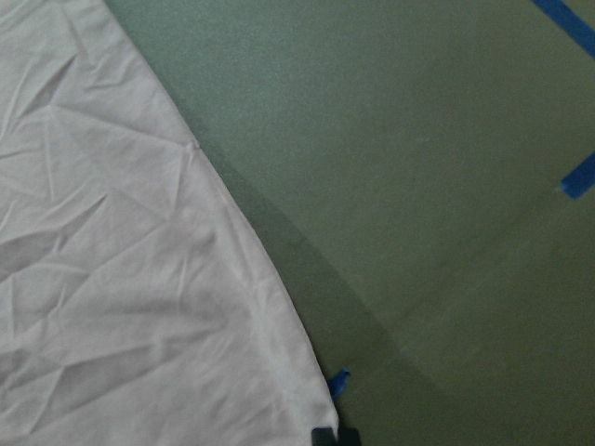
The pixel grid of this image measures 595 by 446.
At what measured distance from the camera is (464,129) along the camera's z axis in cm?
19.9

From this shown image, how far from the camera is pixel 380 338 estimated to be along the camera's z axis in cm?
18.5

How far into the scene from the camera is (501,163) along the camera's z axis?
19.4 cm

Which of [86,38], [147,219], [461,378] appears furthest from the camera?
[86,38]

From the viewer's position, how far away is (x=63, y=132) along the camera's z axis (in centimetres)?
21.5

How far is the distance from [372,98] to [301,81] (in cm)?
3.6

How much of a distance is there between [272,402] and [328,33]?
175 millimetres

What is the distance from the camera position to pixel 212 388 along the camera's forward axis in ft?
0.61

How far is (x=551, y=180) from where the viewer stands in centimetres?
19.1

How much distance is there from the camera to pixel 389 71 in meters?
0.21

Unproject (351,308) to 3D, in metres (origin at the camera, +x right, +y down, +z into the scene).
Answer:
(0.023, 0.038, 0.188)

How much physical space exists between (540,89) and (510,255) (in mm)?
80

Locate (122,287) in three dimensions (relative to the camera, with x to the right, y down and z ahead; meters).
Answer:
(-0.081, 0.030, 0.198)

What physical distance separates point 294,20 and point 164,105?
0.256 feet

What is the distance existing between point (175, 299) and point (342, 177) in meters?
0.10

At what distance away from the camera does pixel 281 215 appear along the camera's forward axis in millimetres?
199

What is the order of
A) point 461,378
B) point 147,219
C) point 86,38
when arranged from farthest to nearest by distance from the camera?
point 86,38
point 147,219
point 461,378

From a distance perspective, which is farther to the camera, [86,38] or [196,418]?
[86,38]

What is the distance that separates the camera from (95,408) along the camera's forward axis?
19.0 cm

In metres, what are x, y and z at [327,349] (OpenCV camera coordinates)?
(0.013, 0.055, 0.186)

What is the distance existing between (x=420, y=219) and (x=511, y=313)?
0.179 ft

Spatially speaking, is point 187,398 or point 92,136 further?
point 92,136
